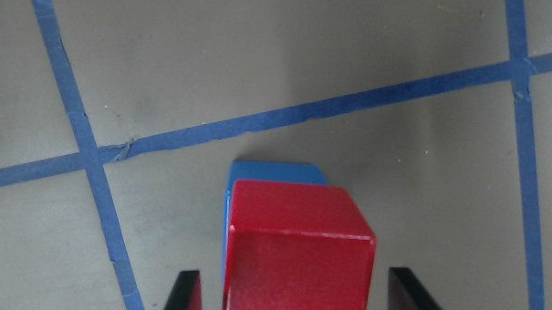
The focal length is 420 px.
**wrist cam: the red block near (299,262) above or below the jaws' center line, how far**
0.7 inches up

